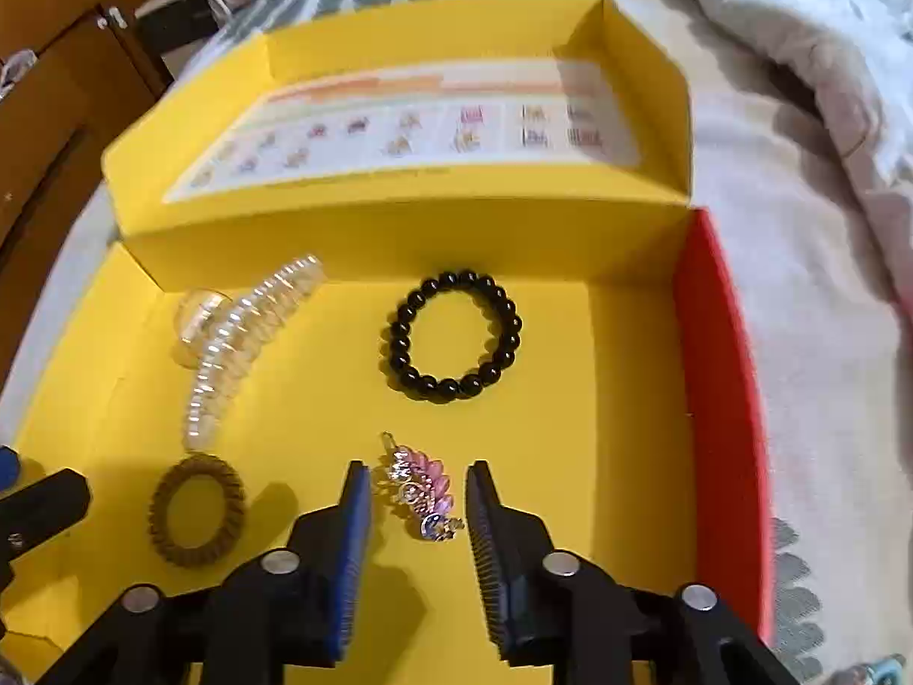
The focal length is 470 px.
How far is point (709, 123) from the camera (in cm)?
23.7
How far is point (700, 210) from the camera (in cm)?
16.2
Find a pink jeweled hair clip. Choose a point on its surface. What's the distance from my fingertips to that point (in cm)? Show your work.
Where the fingertips would meet: pixel (416, 489), depth ≈ 12.9 cm
Pink jeweled hair clip: pixel (421, 482), depth ≈ 17.1 cm
Ahead = object depth − fingertip depth = 17.1 − 12.9 = 4.2 cm
Right of the fingertips ≈ 0.2 cm
Down from the fingertips ≈ 0.9 cm
Total distance = √(ahead² + right² + down²) = √(4.2² + 0.2² + 0.9²) = 4.3 cm
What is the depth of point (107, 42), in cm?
93.8
